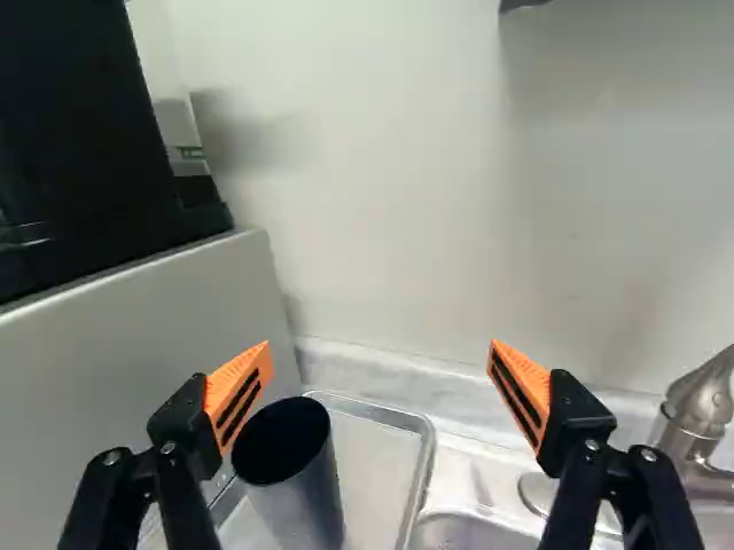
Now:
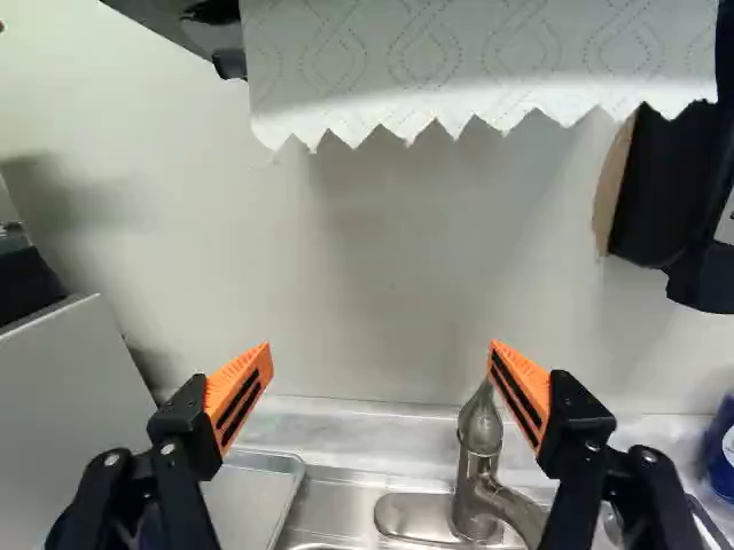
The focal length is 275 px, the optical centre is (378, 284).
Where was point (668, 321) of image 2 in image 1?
out of view
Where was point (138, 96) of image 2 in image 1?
[325, 21]
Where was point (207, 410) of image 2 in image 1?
on the gripper
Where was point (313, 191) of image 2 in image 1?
[503, 122]
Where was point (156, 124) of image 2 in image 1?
[339, 52]
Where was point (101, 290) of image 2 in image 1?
[248, 233]
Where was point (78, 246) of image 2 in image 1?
[234, 187]
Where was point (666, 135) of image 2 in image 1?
out of view
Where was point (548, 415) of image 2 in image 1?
on the gripper
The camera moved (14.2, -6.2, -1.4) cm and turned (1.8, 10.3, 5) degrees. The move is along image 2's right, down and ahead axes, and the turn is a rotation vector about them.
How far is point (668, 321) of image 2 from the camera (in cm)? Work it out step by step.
In image 1: out of view, so can't triangulate
Depth by eye ≈ 33.2 cm
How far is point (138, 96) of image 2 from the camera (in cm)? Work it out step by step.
In image 1: (325, 21)
Lens distortion: too large to triangulate
Depth by eye ≈ 31.6 cm
